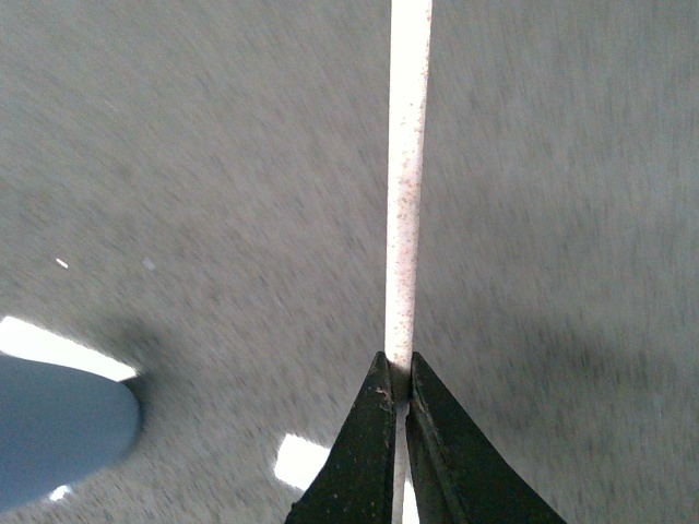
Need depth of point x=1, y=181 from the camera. 341 millimeters.
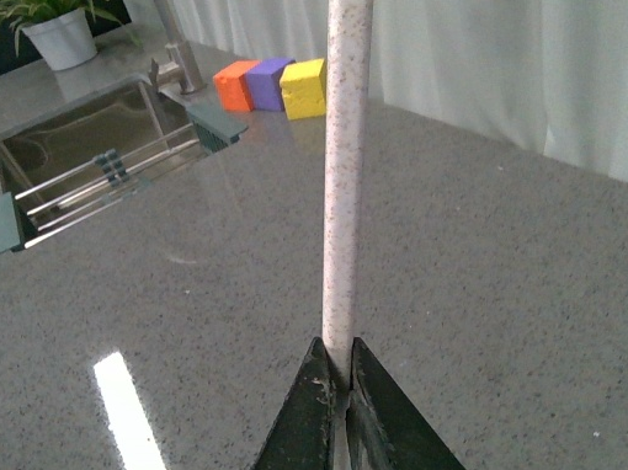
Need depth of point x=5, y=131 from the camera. 986 millimeters.
